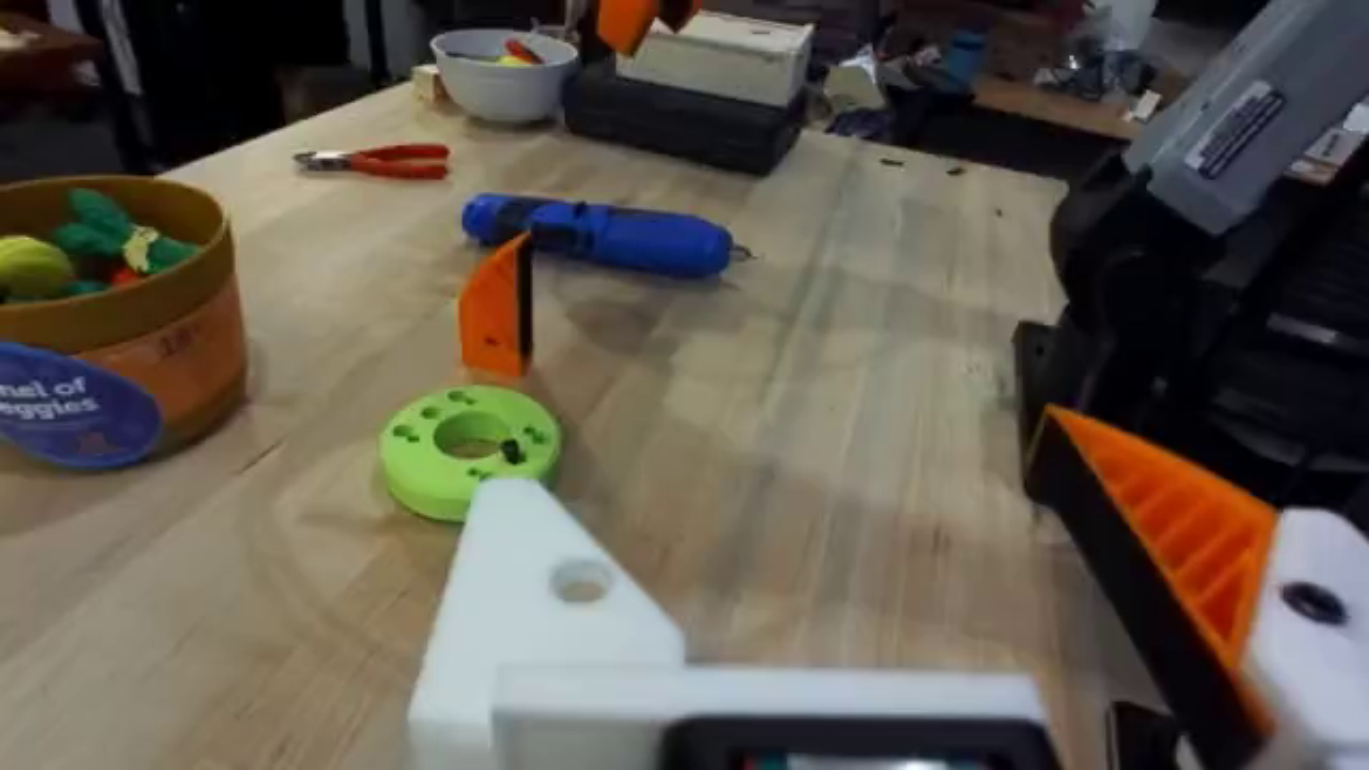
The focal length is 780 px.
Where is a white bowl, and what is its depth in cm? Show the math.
Location: (510, 95)
Edges: (441, 77), (565, 77)
Apparent size = 565 - 441 = 124 px
Real size: about 12.6 cm
Depth = focal length * real size / apparent size = 780 * 12.6 / 124 = 79.3 cm
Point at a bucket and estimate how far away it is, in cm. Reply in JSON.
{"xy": [125, 362], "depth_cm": 34.3}
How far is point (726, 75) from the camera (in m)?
0.794
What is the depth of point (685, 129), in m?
0.790
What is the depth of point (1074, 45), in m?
1.779
